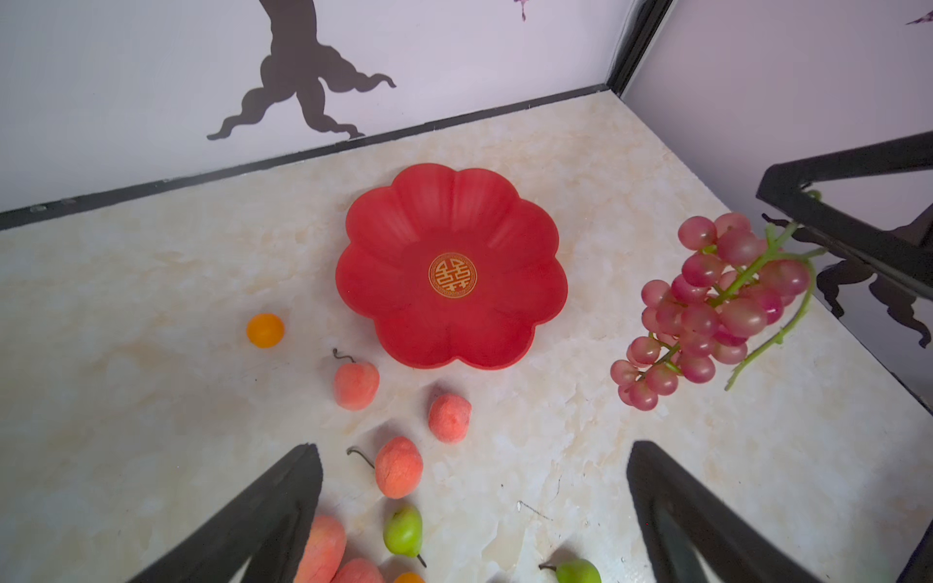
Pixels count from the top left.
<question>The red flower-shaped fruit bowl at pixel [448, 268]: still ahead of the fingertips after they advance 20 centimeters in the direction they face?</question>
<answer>yes</answer>
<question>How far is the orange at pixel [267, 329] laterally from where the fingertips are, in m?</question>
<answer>Looks like 0.194 meters to the left.</answer>
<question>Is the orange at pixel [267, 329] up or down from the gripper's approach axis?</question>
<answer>For pointing at the orange at pixel [267, 329], the required vertical shift in the end effector's frame is down.</answer>
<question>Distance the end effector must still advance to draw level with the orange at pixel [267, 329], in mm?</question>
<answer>201 millimeters more.</answer>
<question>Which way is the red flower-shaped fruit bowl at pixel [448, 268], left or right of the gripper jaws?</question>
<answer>From what I can see, left.</answer>
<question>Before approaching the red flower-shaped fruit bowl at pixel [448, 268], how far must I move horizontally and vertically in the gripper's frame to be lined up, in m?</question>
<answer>You'd move 0.024 meters to the left and 0.085 meters down.</answer>
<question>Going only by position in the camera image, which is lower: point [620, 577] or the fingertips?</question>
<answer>Point [620, 577] is lower in the camera image.</answer>
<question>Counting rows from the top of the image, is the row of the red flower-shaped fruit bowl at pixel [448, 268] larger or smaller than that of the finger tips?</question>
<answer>The row number is smaller for the red flower-shaped fruit bowl at pixel [448, 268].</answer>
